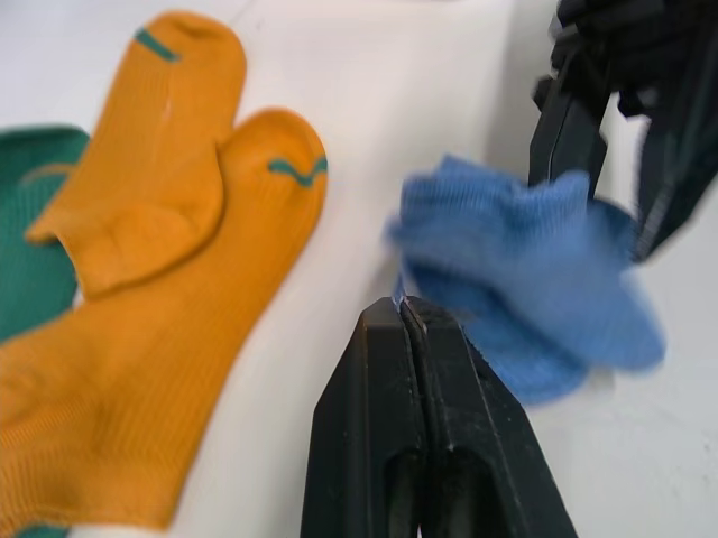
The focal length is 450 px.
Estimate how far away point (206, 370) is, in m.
0.172
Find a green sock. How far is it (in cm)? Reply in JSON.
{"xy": [38, 156], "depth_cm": 23.7}
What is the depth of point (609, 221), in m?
0.125
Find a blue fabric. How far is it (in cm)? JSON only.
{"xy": [530, 263], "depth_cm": 12.4}
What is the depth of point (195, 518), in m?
0.146
